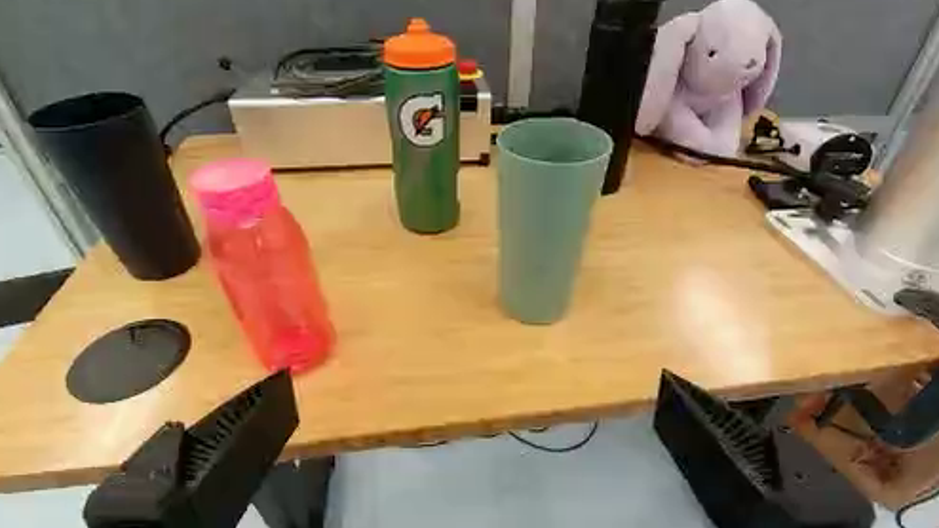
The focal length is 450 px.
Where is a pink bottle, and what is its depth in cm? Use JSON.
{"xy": [259, 249], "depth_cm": 29.6}
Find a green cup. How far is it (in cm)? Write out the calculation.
Location: (538, 280)
Edges: (554, 118), (554, 321)
Span in the image = 321 - 118 = 203 px
Actual span ≈ 17.7 cm
Distance = focal length · actual span / span in the image = 450 · 17.7 / 203 = 39.2 cm
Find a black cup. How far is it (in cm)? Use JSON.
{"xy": [99, 137], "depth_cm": 35.7}
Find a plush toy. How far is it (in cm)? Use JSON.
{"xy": [715, 65], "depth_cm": 60.5}
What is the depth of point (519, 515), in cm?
93.9
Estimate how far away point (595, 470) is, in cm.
101.2
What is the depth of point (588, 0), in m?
0.757
